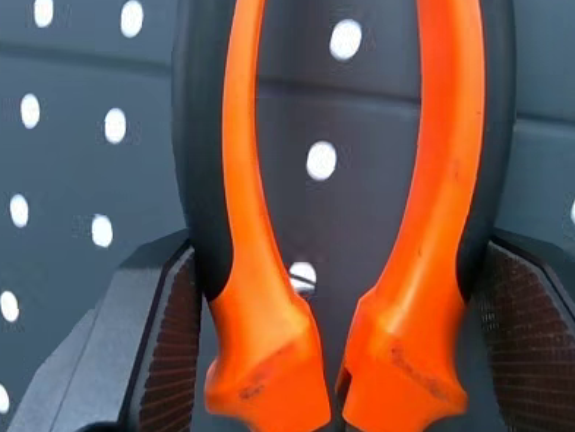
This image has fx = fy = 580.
**Question:** Which is nearest the camera out of the surface at (25, 12) and the surface at (220, 10)?
**Answer:** surface at (220, 10)

**Question:** what is distance of the surface at (523, 230) to the camera
Give it in millimetres. Just the number.
**Answer:** 101

**Question:** Camera-to-surface at (152, 69) range? Give it in millimetres. Just the number.
**Answer:** 119

**Question:** Is it the surface at (370, 431) or the surface at (29, 267) that's farther from the camera?
**Answer:** surface at (29, 267)

**Question:** Give me the direct distance from the surface at (25, 12) to the surface at (152, 69). Give it in millimetres. Just the number.
**Answer:** 38

**Question:** Please determine how far apart the surface at (370, 431) and the surface at (523, 230) are. Give it in millimetres. Just the number.
**Answer:** 43

